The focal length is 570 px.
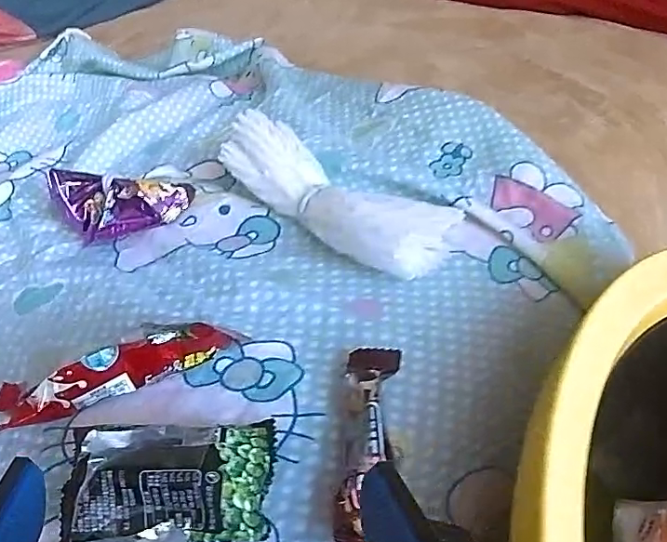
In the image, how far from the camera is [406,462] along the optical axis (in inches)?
8.01

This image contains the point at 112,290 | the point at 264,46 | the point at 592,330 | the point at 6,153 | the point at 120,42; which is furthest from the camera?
the point at 120,42

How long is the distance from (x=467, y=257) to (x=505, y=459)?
10.1cm

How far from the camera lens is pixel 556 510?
13.9 centimetres

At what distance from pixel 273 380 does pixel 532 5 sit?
62.3 cm

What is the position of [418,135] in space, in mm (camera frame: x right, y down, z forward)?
(54, -83, 342)

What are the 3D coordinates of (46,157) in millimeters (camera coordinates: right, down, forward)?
(-205, -88, 373)

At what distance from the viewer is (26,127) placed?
1.338 feet

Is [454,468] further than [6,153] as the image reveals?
No

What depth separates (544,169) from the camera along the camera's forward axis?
30.7 centimetres

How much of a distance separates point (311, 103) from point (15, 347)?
10.20 inches

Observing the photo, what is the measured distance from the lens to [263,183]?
0.299m

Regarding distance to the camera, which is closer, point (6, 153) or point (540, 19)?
point (6, 153)

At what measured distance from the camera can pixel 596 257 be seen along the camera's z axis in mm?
267

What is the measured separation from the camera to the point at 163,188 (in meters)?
0.306

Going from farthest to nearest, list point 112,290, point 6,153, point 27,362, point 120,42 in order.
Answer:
point 120,42 → point 6,153 → point 112,290 → point 27,362

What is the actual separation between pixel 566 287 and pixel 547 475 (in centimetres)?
14.0

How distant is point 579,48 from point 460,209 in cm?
37.6

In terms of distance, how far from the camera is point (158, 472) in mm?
173

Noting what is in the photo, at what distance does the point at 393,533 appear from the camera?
0.097 meters

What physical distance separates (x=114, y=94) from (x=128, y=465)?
0.331 metres

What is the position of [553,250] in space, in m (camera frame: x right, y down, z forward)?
(0.113, -0.012, 0.275)
